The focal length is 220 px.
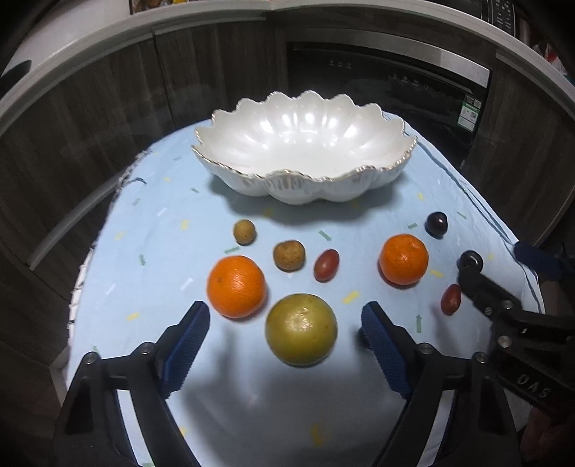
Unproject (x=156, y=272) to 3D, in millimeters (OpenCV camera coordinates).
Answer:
(-126, 28, 195)

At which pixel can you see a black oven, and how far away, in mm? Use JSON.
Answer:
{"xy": [388, 83], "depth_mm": 394}

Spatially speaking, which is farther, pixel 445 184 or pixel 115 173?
pixel 115 173

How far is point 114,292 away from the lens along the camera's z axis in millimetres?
179

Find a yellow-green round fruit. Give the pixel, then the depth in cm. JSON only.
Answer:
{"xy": [301, 329], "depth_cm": 11.8}

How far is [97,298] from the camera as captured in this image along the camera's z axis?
17.3cm

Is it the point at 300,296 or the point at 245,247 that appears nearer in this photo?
the point at 300,296

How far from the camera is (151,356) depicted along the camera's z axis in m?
0.065

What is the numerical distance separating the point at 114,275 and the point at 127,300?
4.3cm

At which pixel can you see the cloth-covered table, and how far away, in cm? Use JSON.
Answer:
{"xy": [151, 223], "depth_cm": 23.8}

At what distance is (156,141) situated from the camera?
470mm

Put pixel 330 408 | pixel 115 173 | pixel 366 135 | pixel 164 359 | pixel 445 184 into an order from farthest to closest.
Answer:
pixel 115 173 → pixel 366 135 → pixel 445 184 → pixel 330 408 → pixel 164 359

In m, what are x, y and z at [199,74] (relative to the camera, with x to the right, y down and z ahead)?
(-0.221, -0.458, 0.431)

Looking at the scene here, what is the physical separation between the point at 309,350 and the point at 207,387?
0.084 meters

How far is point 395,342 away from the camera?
74mm

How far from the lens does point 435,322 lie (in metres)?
0.146

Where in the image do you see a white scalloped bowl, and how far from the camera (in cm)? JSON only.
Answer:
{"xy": [306, 147], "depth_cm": 31.4}

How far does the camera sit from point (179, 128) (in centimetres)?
49.7

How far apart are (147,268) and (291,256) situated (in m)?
0.150

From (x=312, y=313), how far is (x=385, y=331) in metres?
0.049

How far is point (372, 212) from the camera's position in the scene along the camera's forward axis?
0.230 metres
